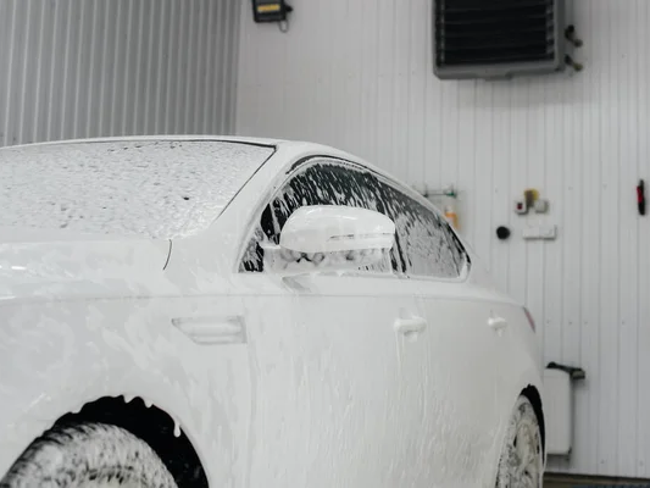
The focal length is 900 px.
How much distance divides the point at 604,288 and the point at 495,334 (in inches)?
121

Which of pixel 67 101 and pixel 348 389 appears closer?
pixel 348 389

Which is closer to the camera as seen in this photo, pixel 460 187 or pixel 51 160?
pixel 51 160

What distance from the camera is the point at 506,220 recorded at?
19.6 feet

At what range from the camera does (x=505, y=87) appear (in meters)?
6.10

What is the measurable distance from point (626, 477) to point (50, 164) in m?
4.58

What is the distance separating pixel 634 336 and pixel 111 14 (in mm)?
3745

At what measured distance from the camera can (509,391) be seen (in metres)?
2.93

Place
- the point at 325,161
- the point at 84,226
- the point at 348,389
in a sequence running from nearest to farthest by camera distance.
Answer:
1. the point at 84,226
2. the point at 348,389
3. the point at 325,161

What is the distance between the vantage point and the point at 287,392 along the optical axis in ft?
5.40

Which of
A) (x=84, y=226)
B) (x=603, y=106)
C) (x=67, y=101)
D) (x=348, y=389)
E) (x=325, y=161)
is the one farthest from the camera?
(x=603, y=106)

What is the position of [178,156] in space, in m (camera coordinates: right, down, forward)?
(-0.33, -0.20, 2.06)

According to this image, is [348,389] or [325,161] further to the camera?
[325,161]

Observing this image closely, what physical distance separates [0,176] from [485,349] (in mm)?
1503

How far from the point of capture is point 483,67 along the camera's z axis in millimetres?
5743

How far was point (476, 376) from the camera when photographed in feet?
8.61

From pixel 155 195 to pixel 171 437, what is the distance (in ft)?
1.81

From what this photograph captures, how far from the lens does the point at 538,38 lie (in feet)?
18.4

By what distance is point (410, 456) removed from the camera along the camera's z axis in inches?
84.4

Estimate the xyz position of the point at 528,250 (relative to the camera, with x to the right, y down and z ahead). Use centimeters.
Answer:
(133, 4, 590)

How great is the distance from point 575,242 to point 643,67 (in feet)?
3.95

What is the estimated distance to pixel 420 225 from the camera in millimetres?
2840

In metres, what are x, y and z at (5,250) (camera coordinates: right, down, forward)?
(-0.44, 0.01, 1.24)
